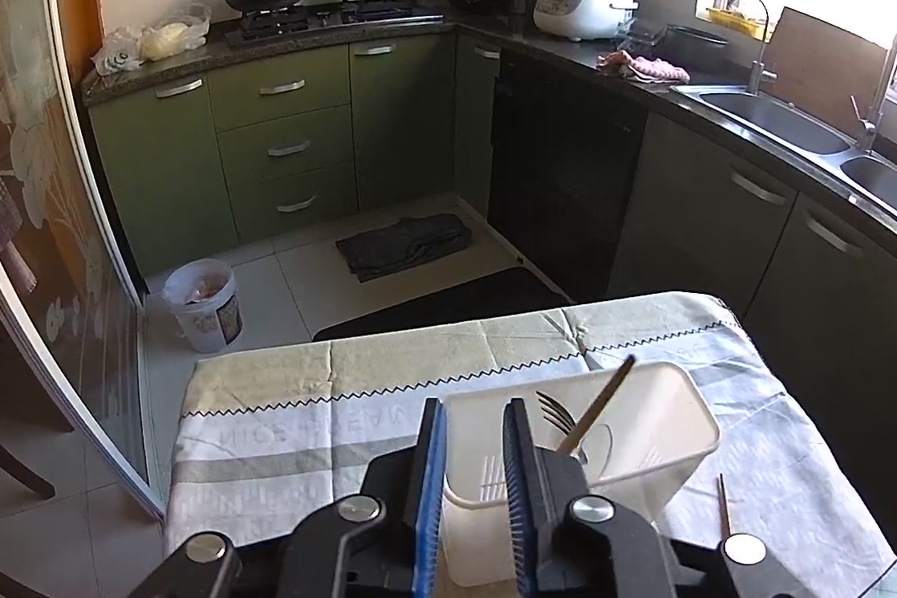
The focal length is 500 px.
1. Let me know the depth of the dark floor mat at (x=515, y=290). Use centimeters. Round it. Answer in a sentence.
The depth is 165 centimetres.
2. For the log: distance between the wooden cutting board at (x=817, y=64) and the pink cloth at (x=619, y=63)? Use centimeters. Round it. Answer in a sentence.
It's about 60 centimetres.
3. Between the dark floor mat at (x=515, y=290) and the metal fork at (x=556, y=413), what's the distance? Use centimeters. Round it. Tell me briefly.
Roughly 140 centimetres.
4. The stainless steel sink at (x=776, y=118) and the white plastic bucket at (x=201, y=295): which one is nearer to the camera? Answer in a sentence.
The stainless steel sink is the nearer one.
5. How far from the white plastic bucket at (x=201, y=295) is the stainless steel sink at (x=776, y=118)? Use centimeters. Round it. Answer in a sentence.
The distance is about 176 centimetres.
